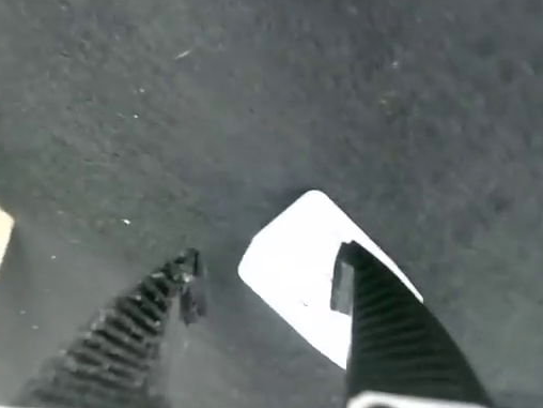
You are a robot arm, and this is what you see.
The spot at pixel (59,142) is at a depth of 15.5 cm.
Comparing the spot at pixel (119,213) and the spot at pixel (223,109), the smaller distance from the camera belongs to the spot at pixel (223,109).
The spot at pixel (119,213) and the spot at pixel (88,10) are 6.5 cm apart.
Seen from the camera, the spot at pixel (540,393) lies further off than the spot at pixel (465,140) by about 3.2 cm.
The depth of the spot at pixel (197,194) is 15.2 cm.
By my estimate, the spot at pixel (88,10) is 13.0 cm from the camera.
